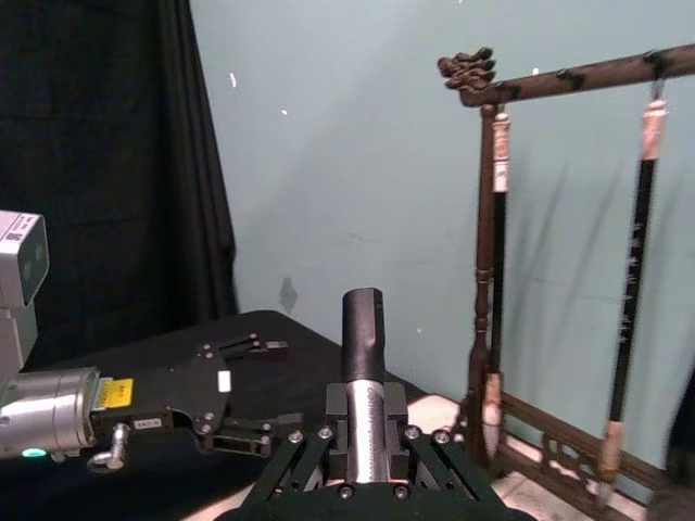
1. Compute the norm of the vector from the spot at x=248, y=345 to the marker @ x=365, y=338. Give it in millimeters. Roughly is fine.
231 millimetres.
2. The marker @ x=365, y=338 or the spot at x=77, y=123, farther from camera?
The spot at x=77, y=123.
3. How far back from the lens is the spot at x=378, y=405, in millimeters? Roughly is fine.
154 millimetres.
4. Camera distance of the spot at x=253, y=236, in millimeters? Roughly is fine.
858 millimetres.
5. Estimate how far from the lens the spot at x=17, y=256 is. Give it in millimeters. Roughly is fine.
218 millimetres.
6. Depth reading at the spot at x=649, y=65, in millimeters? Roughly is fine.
217 millimetres.
